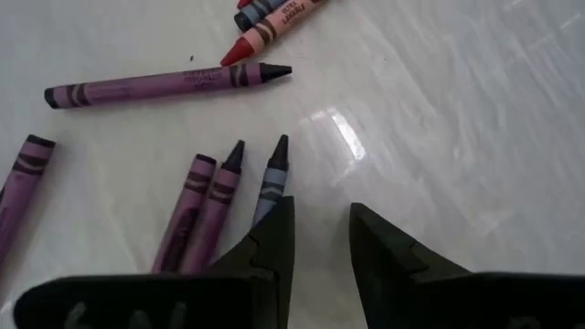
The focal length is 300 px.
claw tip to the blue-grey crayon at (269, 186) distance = 2.3 centimetres
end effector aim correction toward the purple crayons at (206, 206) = Left by 4.2 centimetres, then up by 0.6 centimetres
